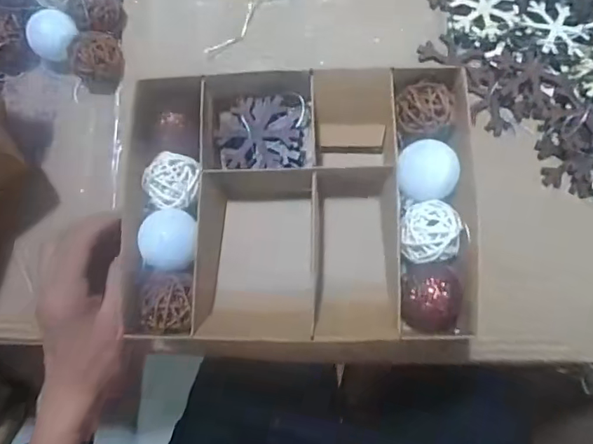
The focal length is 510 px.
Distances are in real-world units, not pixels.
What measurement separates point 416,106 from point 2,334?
362 mm

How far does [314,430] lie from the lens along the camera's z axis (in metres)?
0.513

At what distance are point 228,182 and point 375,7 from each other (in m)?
0.201

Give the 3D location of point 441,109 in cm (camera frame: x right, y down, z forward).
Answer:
(8.9, -6.9, 31.5)

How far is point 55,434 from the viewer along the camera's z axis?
0.339m

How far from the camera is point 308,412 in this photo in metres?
0.516

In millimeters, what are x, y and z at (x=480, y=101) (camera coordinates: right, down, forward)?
(141, -92, 395)

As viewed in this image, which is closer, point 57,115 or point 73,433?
point 73,433

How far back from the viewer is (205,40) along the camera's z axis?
41.3 cm

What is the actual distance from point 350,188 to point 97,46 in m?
0.222

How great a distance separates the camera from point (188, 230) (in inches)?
12.83

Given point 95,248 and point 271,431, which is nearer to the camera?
point 95,248

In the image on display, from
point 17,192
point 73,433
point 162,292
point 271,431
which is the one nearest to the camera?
point 162,292

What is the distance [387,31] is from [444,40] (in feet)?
0.146

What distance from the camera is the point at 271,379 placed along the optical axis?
51.5cm

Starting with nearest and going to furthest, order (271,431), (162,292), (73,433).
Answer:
(162,292)
(73,433)
(271,431)

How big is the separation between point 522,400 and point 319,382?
20.2 cm

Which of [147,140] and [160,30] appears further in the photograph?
[160,30]

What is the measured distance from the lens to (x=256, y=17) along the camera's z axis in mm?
417

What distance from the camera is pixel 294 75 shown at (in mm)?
334

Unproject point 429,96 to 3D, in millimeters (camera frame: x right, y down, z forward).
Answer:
(82, -77, 316)

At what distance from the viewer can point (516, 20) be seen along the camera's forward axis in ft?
1.264

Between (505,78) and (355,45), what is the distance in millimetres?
117
